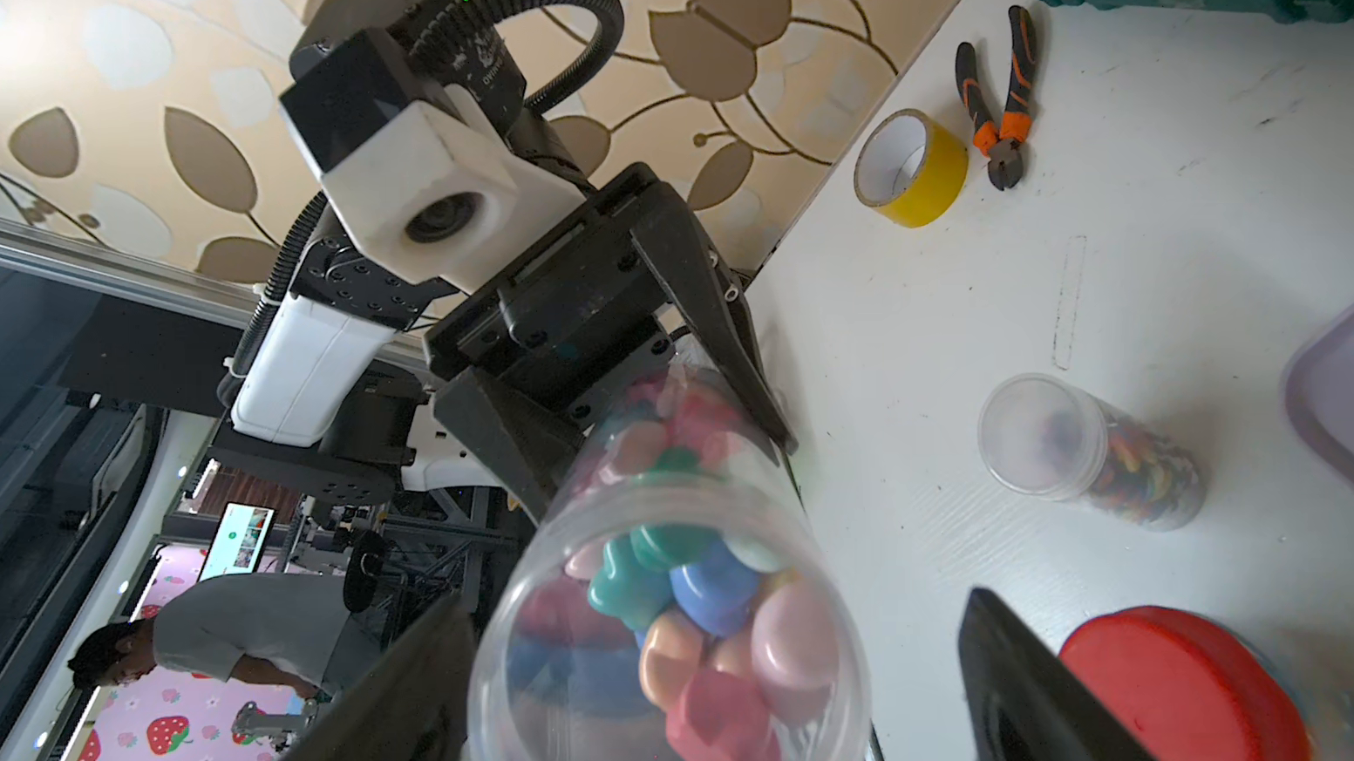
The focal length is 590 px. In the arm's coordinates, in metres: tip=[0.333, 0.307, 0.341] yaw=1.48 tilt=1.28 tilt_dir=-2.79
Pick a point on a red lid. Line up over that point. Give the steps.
Red lid: pixel (1166, 669)
Going straight down, the gripper lands at: (1213, 677)
Gap right in the image ≈ -0.013 m
Gap up in the image ≈ 0.004 m
Image right, in the arm's axes = (cos(yaw), sin(yaw)) = (cos(1.48), sin(1.48)) = (0.091, 0.996)
Image up, in the arm's axes = (-sin(yaw), cos(yaw)) = (-0.996, 0.091)
Move = gap right × image right + gap up × image up = -0.013 × (0.091, 0.996) + 0.004 × (-0.996, 0.091) = (-0.005, -0.013) m
New position = tip + move = (0.333, 0.307) + (-0.005, -0.013) = (0.328, 0.294) m
Length of the move = √((-0.005)² + (-0.013)²) = 0.014 m
Lined up before moving (within 0.02 m)? 0.014 < 0.02, so yes
